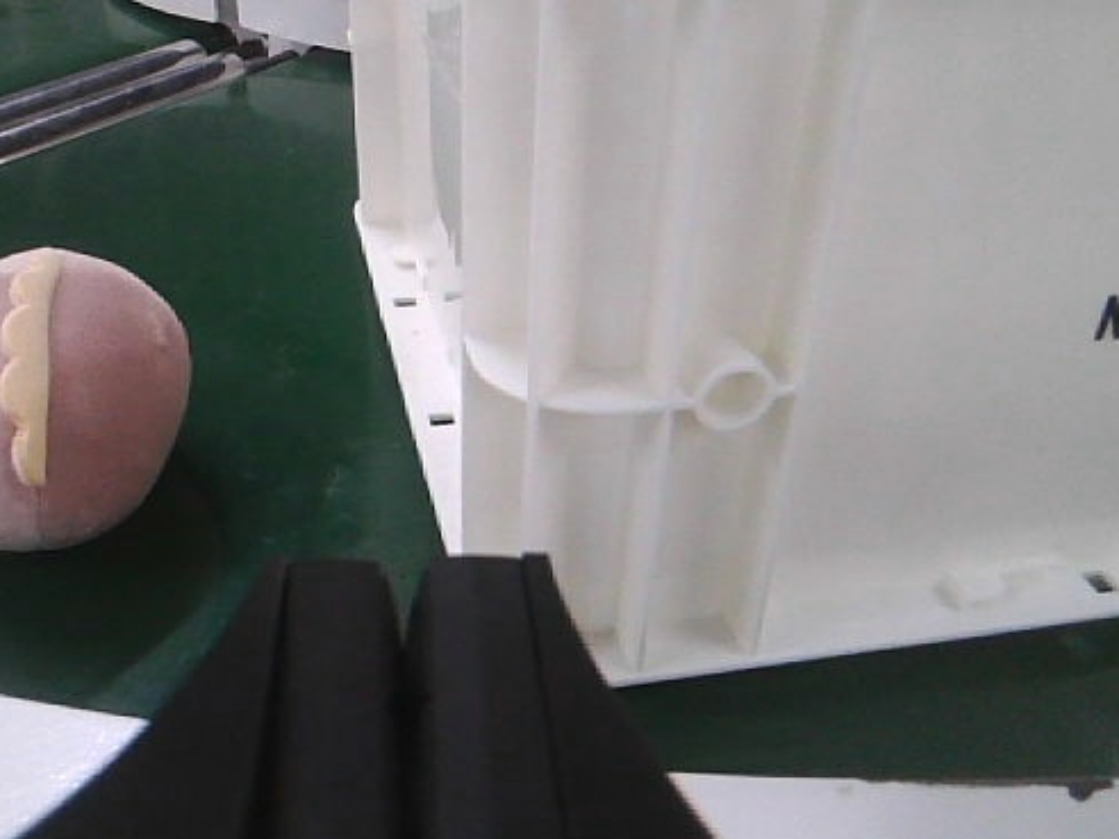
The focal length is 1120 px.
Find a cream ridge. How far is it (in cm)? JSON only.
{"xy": [35, 396], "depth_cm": 26.5}
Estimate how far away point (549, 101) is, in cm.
17.9
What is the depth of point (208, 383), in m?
0.39
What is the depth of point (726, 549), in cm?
24.3
